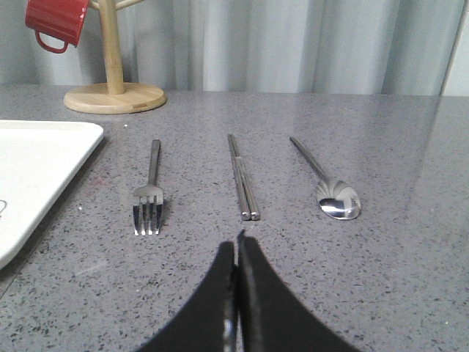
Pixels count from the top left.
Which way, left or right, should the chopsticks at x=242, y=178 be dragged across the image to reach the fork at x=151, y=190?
left

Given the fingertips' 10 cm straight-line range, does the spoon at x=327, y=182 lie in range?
no

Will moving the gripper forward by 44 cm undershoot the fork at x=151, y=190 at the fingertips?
no

